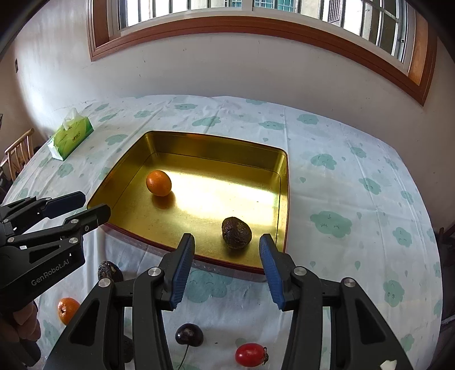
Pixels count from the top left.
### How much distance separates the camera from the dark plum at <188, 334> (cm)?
roughly 12.1 cm

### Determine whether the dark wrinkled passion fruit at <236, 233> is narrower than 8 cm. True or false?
true

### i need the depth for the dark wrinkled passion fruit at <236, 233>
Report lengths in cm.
roughly 18.4 cm

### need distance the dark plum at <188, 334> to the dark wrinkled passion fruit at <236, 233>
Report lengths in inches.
roughly 4.6 in

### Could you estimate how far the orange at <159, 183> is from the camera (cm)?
roughly 22.2 cm

